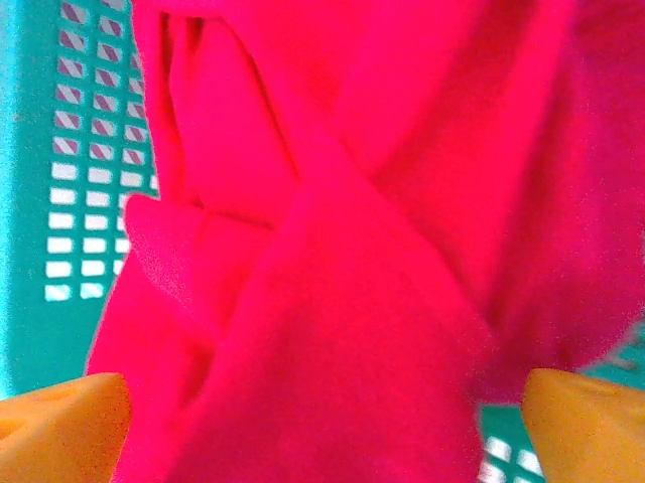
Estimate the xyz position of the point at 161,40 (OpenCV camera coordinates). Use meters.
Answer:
(-0.050, -0.065, 0.126)

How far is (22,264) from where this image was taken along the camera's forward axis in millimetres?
158

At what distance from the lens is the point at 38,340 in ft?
0.540

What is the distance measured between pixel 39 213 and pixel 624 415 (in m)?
0.194

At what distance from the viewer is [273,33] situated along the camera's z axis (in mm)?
99

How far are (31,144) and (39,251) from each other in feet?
0.141

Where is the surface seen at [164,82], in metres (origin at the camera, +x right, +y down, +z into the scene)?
(-0.050, -0.053, 0.129)

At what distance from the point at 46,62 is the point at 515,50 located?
0.164 m

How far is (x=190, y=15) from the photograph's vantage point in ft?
0.381

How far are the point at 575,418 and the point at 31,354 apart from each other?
0.624 ft

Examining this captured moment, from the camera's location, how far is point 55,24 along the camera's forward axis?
0.152 m

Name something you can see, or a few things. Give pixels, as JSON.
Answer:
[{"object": "red folds", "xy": [333, 252]}]

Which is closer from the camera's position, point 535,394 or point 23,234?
point 535,394

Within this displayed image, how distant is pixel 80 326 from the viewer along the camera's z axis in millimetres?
176

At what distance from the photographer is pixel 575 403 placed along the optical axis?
0.074 m

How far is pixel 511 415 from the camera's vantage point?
0.150 meters

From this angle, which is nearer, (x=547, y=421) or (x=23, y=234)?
(x=547, y=421)
